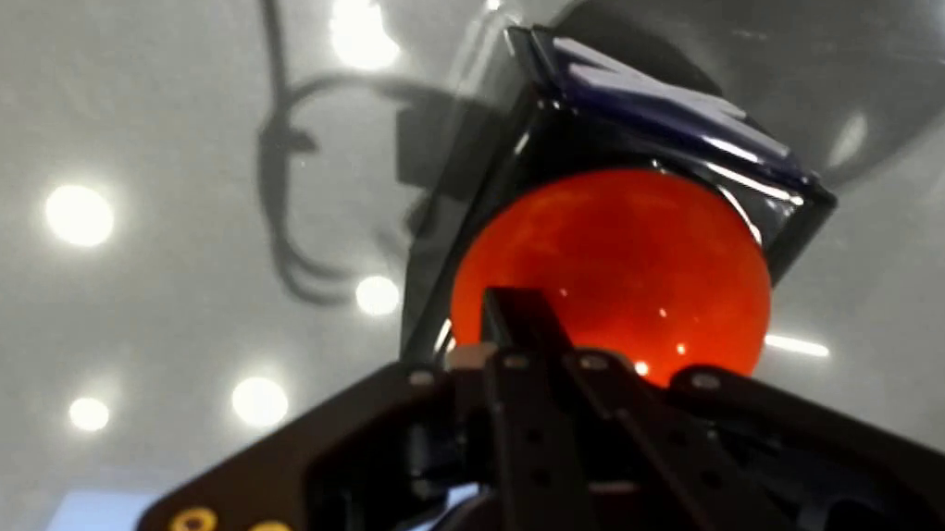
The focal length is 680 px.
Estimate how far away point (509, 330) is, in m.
0.144
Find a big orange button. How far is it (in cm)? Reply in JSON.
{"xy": [614, 253], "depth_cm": 16.5}
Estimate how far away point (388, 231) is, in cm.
29.0
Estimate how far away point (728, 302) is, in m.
0.168
